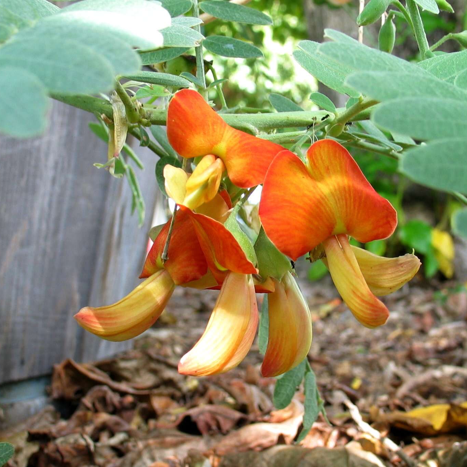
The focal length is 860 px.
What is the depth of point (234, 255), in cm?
20.2
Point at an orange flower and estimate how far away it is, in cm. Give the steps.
Position in the image: (330, 222)
Opposite edges: (283, 151), (387, 316)
Apparent size = sqrt((387 - 283)^2 + (316 - 151)^2) = 195 px
Physical size: about 4.7 cm
Depth = focal length * physical size / apparent size = 860 * 4.7 / 195 = 20.7 cm
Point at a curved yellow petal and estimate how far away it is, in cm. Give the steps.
Position in the image: (286, 328)
Opposite edges: (281, 374), (291, 274)
Apparent size = sqrt((291 - 281)^2 + (374 - 274)^2) = 100 px
Physical size: about 2.5 cm
Depth = focal length * physical size / apparent size = 860 * 2.5 / 100 = 21.5 cm
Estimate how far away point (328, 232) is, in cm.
21.0
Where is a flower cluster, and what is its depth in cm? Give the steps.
Position in the image: (261, 260)
Opposite edges: (75, 316), (387, 201)
Apparent size = sqrt((387 - 75)^2 + (316 - 201)^2) = 333 px
Physical size: about 8.0 cm
Depth = focal length * physical size / apparent size = 860 * 8.0 / 333 = 20.7 cm
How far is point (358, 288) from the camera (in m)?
0.204
